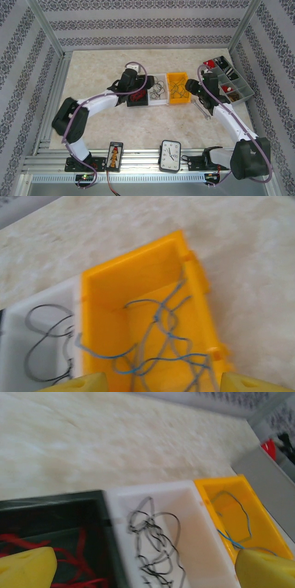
Which way should I jog the tool to line it up with the yellow bin located at x=138, y=269, left or right?
[1] right [2] left

2

In the direction the gripper is pointing, how far off is the yellow bin located at x=138, y=269?
[1] 45.7 cm [2] 28.1 cm [3] 17.3 cm [4] 10.7 cm

3

